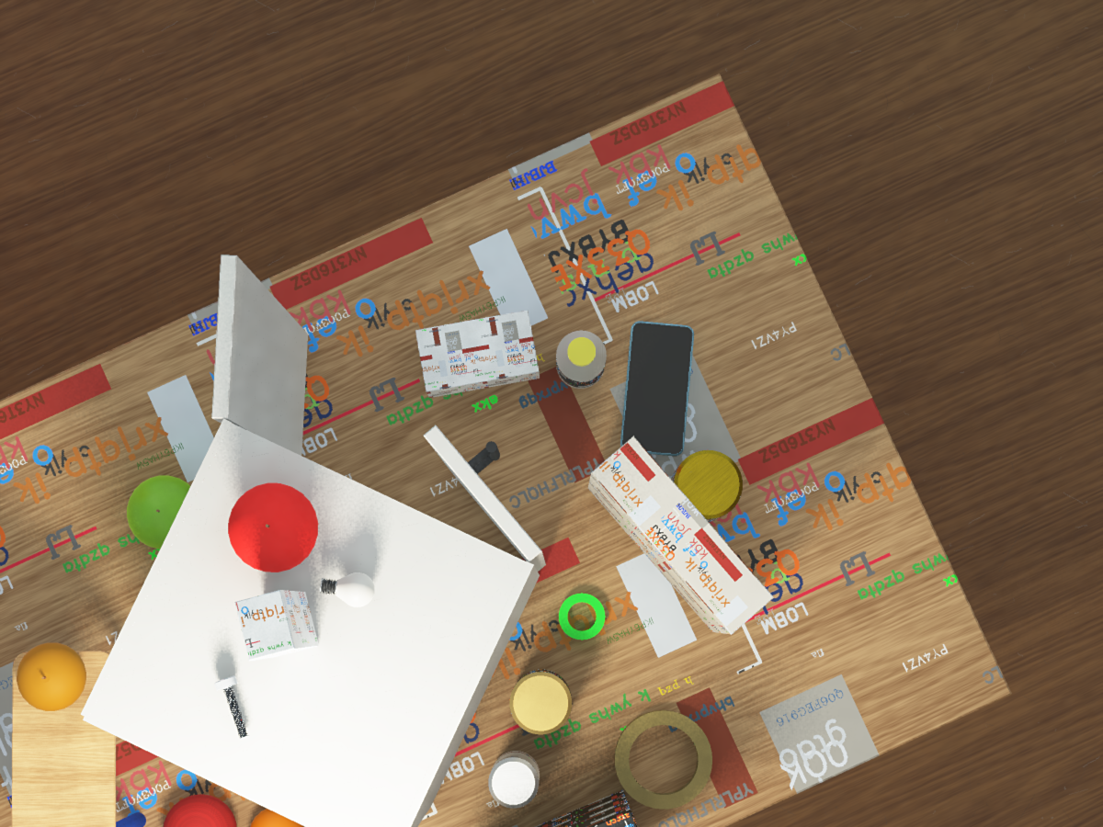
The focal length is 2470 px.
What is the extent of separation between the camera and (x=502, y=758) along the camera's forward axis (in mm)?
2631

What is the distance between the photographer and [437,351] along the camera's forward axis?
268.8 centimetres

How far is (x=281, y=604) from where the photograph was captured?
1.937 m

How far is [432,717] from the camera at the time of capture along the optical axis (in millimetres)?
2120

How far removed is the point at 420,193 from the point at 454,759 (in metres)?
1.085

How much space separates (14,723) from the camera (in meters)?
2.530

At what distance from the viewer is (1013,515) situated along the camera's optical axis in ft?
11.525

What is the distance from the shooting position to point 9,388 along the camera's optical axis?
3532 millimetres

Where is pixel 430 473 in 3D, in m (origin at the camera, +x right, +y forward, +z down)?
(-0.135, 2.752, 0.067)

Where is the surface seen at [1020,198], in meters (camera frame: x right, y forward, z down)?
(0.674, 3.549, -0.308)

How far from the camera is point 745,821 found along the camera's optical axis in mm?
3479

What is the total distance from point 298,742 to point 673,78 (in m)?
1.683

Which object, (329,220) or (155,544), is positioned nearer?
(155,544)

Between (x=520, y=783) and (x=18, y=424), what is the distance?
0.696 m

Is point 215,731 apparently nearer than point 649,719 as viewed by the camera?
Yes

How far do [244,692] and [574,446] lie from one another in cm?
72.4

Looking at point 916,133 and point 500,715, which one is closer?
point 500,715

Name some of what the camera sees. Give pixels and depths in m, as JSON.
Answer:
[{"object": "box", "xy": [477, 354], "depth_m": 2.687}]
